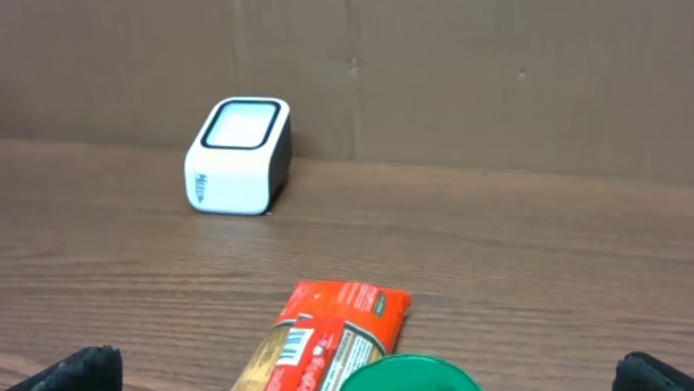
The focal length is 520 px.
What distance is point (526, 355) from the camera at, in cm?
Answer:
approx. 33.8 centimeters
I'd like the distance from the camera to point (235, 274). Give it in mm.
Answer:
approx. 438 millimeters
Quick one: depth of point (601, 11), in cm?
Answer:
approx. 50.4 centimeters
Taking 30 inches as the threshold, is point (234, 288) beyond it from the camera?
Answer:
no
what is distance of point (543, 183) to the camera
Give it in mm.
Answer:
approx. 563 millimeters
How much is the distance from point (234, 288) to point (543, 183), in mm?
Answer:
approx. 351 millimeters
